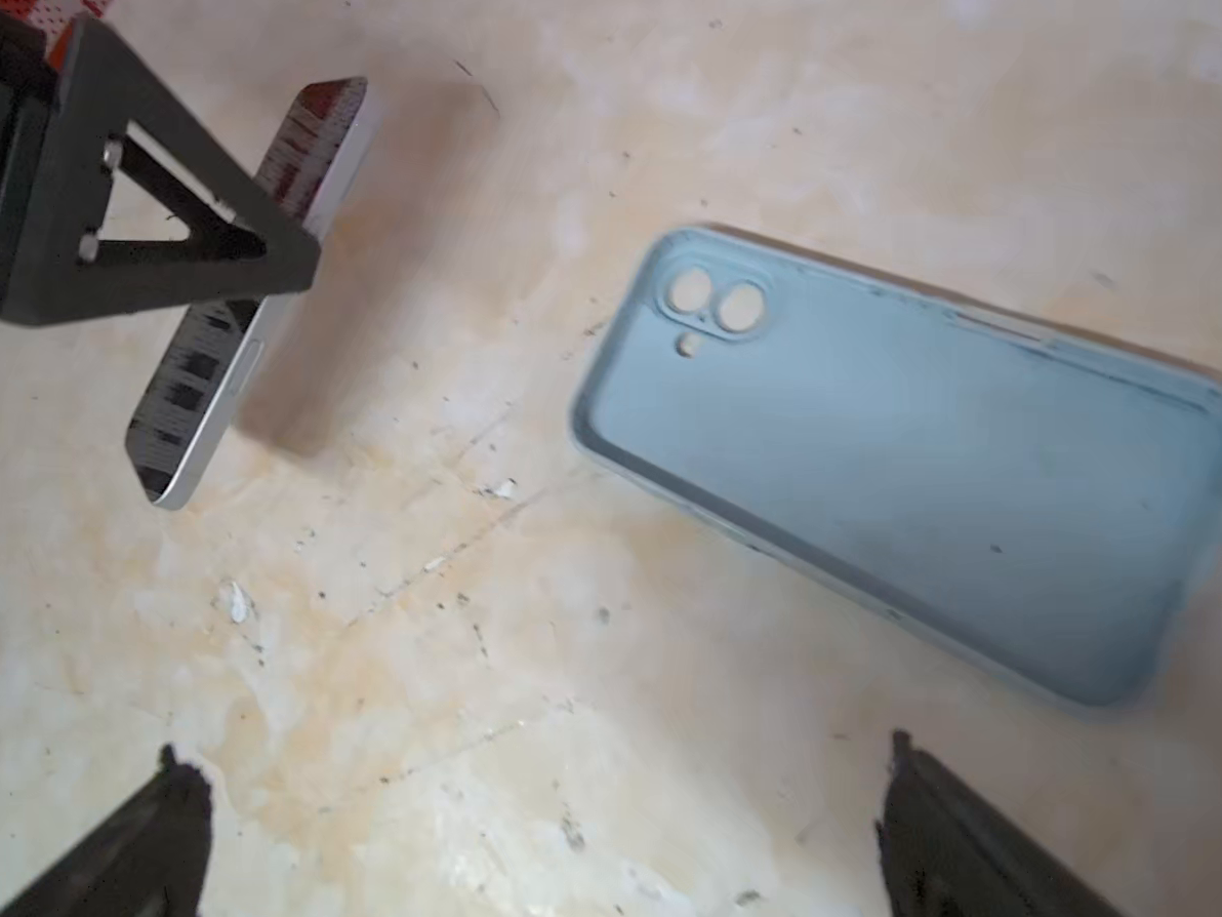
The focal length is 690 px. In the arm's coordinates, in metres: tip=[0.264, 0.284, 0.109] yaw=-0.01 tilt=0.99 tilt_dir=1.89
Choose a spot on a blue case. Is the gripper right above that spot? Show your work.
Blue case: at (922, 471)
Going straight down, the gripper lands at: (705, 794)
Error right in the image ≈ 0.062 m
Error up in the image ≈ 0.069 m
Image right, in the arm's axes = (cos(yaw), sin(yaw)) = (cos(-0.01), sin(-0.01)) = (1.000, -0.010)
Image up, in the arm's axes = (-sin(yaw), cos(yaw)) = (0.010, 1.000)
Move = error right × image right + error up × image up = 0.062 × (1.000, -0.010) + 0.069 × (0.010, 1.000) = (0.063, 0.068) m
Target = tip + move = (0.264, 0.284) + (0.063, 0.068) = (0.327, 0.352) m
Length of the move = √(0.063² + 0.068²) = 0.093 m
Lined up (within 0.02 m)? 0.093 ≥ 0.02, so no
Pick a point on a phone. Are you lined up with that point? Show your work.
Phone: at (186, 417)
Going straight down, the gripper lands at: (705, 794)
Error right in the image ≈ -0.149 m
Error up in the image ≈ 0.106 m
Image right, in the arm's axes = (cos(yaw), sin(yaw)) = (cos(-0.01), sin(-0.01)) = (1.000, -0.010)
Image up, in the arm's axes = (-sin(yaw), cos(yaw)) = (0.010, 1.000)
Move = error right × image right + error up × image up = -0.149 × (1.000, -0.010) + 0.106 × (0.010, 1.000) = (-0.148, 0.107) m
Target = tip + move = (0.264, 0.284) + (-0.148, 0.107) = (0.116, 0.391) m
Length of the move = √((-0.148)² + 0.107²) = 0.183 m
Lined up (within 0.02 m)? 0.183 ≥ 0.02, so no
